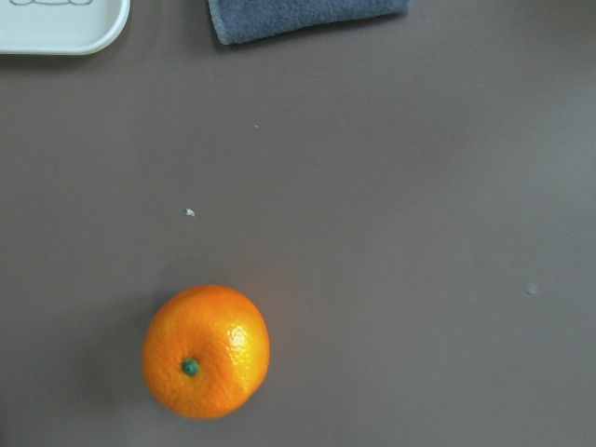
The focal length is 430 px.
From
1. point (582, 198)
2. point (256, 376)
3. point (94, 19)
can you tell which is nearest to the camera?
point (256, 376)

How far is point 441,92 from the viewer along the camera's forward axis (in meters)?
0.268

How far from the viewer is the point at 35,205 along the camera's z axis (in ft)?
0.970

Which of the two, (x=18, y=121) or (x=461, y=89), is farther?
(x=18, y=121)

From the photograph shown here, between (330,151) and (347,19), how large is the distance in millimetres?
83

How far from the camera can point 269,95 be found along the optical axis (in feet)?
0.913

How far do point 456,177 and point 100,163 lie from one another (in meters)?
0.234

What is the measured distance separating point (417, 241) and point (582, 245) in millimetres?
99

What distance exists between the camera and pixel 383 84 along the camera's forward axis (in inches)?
10.69

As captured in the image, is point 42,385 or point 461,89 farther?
point 42,385

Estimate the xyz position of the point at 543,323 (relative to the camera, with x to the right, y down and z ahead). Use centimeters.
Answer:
(15.1, 6.3, 26.6)

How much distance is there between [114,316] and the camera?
291 millimetres

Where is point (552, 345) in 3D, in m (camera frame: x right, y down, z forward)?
(0.157, 0.077, 0.265)

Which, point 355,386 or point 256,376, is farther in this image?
point 355,386

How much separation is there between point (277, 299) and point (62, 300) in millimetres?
149

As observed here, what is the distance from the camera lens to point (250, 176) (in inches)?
11.05

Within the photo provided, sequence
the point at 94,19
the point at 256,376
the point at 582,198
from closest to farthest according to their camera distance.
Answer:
the point at 256,376 → the point at 582,198 → the point at 94,19

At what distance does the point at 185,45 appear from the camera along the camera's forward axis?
0.928 feet

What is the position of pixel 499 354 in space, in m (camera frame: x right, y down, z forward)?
(0.125, 0.083, 0.268)

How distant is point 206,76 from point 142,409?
226mm

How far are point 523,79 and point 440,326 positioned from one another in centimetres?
16.1

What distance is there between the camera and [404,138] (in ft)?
0.888

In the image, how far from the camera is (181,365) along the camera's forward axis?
8.87 inches
